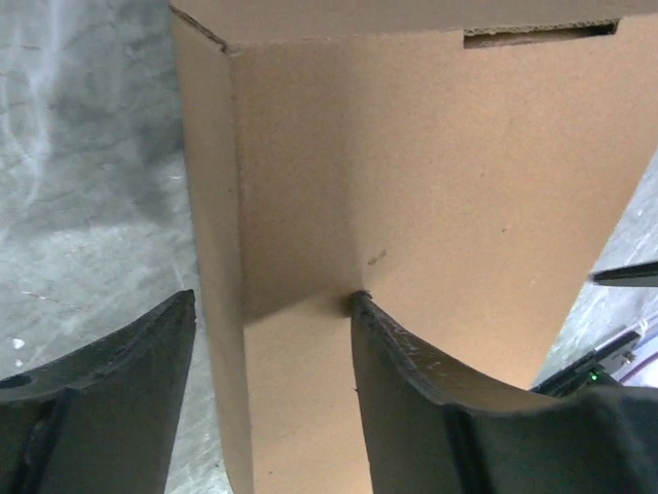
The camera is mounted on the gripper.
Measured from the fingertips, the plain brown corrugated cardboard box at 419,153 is 7 cm away.
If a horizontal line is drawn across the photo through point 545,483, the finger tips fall above it.
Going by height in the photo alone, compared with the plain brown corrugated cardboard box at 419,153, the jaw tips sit lower.
